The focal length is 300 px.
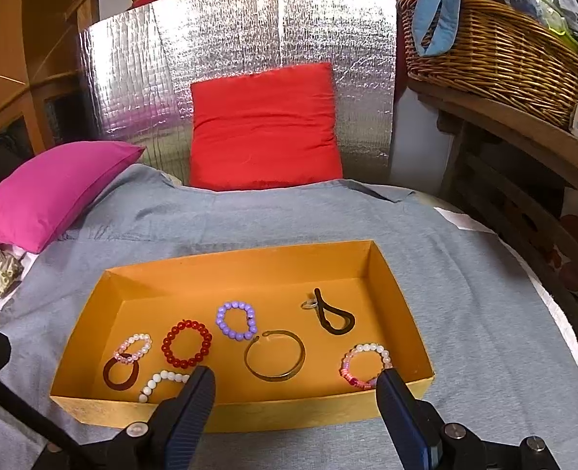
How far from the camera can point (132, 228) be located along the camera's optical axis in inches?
20.52

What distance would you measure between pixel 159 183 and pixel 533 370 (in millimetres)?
762

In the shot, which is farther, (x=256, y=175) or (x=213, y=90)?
(x=213, y=90)

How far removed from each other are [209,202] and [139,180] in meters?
0.176

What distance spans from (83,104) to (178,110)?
1.231 ft

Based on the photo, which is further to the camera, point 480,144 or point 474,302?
point 480,144

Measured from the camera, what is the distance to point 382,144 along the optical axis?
90.5 centimetres

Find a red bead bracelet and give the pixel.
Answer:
[187,344]

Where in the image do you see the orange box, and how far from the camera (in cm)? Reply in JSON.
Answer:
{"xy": [239, 415], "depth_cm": 20.1}

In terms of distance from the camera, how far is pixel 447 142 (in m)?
0.904

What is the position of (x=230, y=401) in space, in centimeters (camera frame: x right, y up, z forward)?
(-5.7, -15.6, 24.8)

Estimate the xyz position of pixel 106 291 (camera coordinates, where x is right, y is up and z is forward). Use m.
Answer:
(-0.249, -0.065, 0.345)

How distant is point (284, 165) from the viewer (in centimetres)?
73.1

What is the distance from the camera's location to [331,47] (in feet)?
2.451

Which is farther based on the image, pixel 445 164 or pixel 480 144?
pixel 445 164

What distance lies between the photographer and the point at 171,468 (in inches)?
2.04

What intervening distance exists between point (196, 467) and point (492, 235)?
592 millimetres

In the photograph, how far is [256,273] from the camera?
37.1 cm

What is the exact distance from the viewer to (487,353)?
0.882 feet
